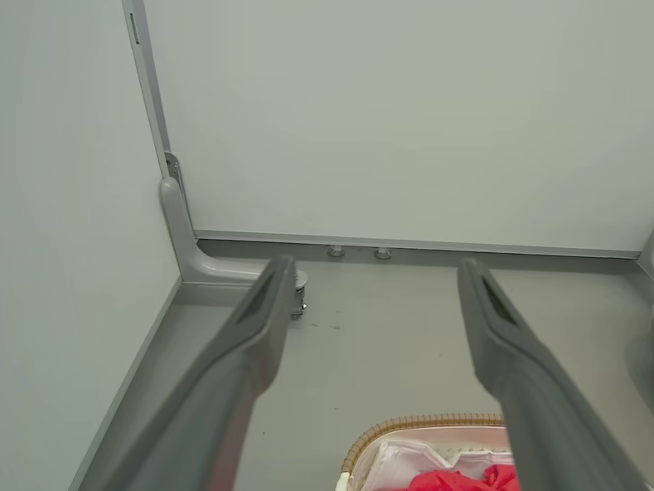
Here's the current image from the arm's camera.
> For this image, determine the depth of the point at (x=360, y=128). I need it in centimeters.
66.7 centimetres.
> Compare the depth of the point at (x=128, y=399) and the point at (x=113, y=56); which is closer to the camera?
The point at (x=113, y=56).
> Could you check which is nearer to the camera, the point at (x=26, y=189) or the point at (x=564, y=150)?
The point at (x=26, y=189).
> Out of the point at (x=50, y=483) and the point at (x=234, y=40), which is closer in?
The point at (x=50, y=483).
